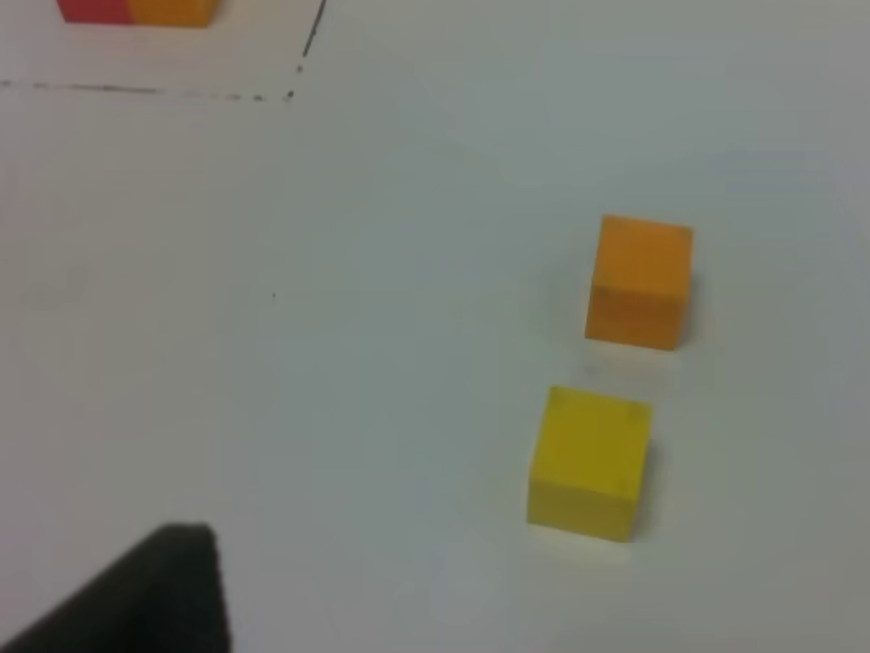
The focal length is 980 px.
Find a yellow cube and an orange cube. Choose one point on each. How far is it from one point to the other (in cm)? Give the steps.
Yellow cube: at (592, 448), depth: about 36.6 cm
Orange cube: at (642, 269), depth: about 41.9 cm
Gap across the image: about 7.3 cm
Depth gap = 41.9 - 36.6 = 5.3 cm
Total distance = sqrt(gap across the image^2 + depth gap^2) = sqrt(7.3^2 + 5.3^2) = 9.0 cm
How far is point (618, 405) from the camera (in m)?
0.378
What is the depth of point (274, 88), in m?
0.557
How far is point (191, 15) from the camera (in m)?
0.585
